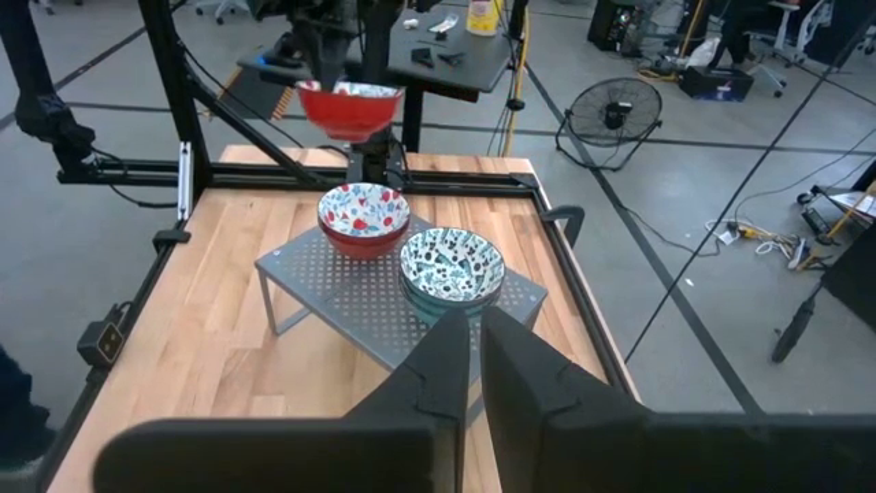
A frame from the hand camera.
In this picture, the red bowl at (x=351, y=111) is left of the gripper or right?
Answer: left
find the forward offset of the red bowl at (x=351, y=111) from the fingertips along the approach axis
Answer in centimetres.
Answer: 41.2
